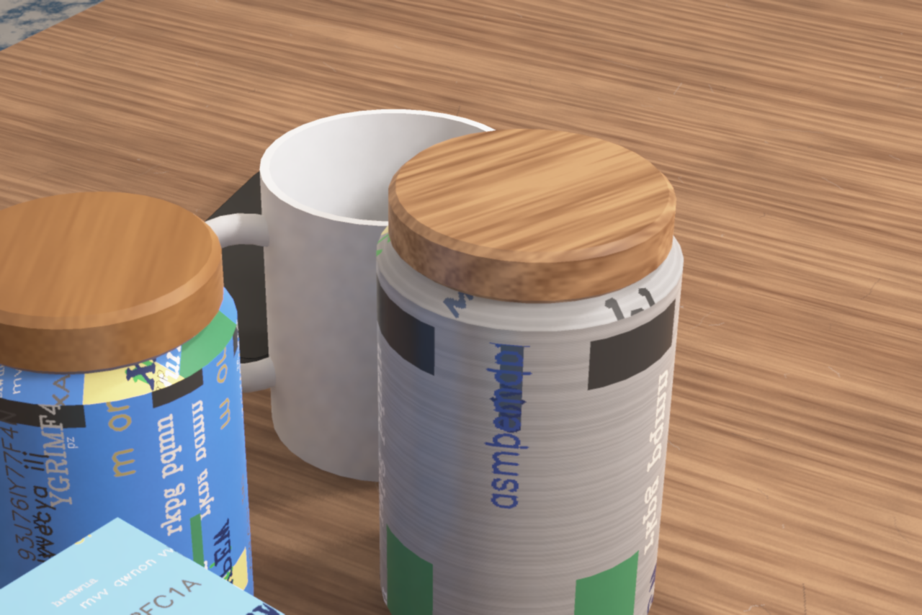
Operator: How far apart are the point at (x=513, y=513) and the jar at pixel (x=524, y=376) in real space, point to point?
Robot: 0.04 meters
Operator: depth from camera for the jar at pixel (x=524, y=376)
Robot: 0.45 meters
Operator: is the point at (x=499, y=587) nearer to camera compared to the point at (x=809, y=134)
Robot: Yes
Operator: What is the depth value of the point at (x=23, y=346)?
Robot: 0.39 meters
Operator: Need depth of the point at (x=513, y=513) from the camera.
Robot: 0.47 meters
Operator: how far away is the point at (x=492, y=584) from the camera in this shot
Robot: 0.48 meters
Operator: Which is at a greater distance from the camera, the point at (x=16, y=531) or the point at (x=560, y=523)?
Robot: The point at (x=560, y=523)
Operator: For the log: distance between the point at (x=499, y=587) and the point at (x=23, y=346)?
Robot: 0.16 meters
